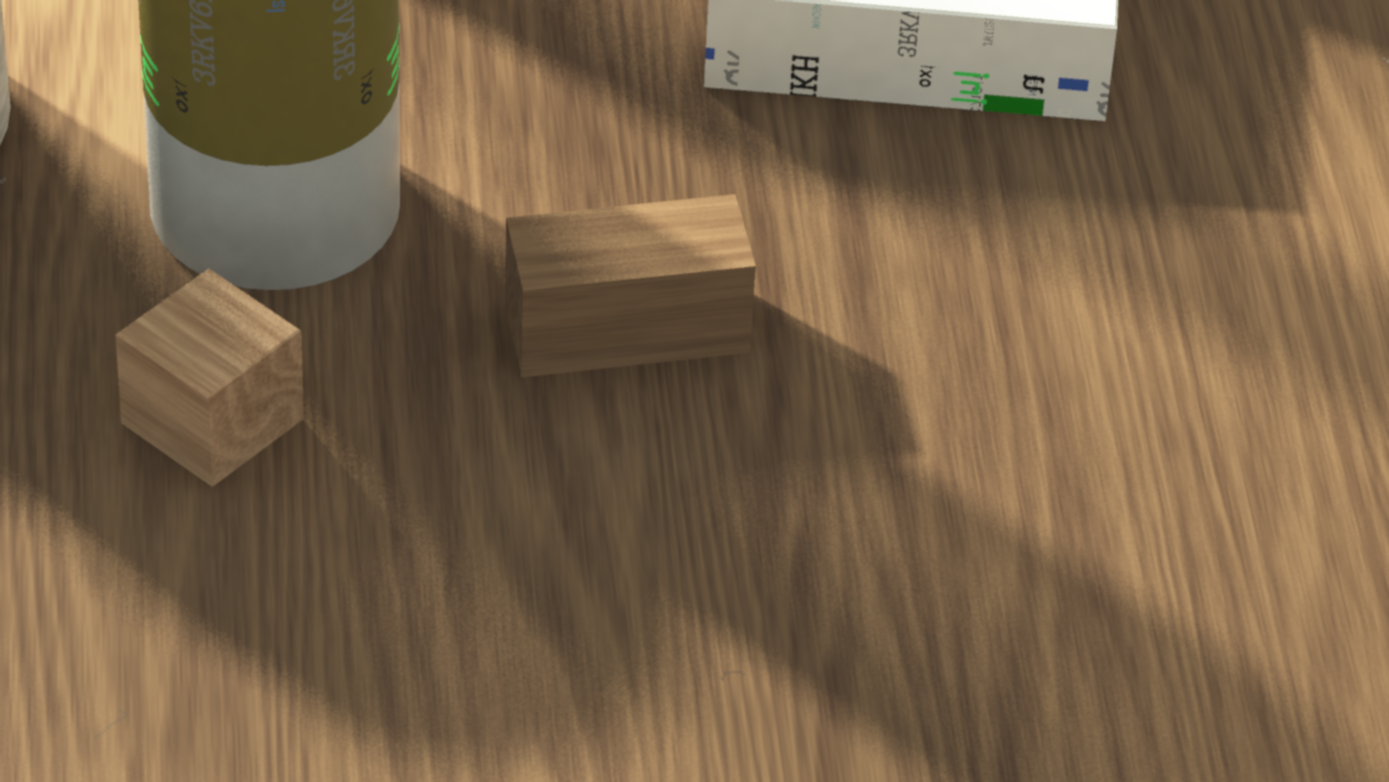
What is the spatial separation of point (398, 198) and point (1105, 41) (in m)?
0.176

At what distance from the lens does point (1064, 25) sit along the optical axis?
122.7 cm

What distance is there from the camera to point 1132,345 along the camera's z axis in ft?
3.916

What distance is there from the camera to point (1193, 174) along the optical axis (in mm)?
1236

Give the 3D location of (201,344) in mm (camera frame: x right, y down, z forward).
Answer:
(-111, -10, 1141)

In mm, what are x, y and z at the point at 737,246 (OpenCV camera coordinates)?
(10, -33, 1172)

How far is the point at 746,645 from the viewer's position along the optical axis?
1.123 metres

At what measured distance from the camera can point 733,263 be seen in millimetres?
1168

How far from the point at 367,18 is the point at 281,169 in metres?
0.043

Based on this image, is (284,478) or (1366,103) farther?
(1366,103)

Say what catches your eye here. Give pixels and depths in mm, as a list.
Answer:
- block [629, 285]: 1164 mm

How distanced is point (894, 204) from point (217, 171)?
6.59 inches

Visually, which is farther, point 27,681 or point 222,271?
point 222,271

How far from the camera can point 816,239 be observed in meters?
1.215

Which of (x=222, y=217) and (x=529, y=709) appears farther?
(x=222, y=217)

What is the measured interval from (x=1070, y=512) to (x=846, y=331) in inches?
2.97

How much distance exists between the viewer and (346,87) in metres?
1.160

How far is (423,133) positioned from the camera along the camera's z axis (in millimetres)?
1237
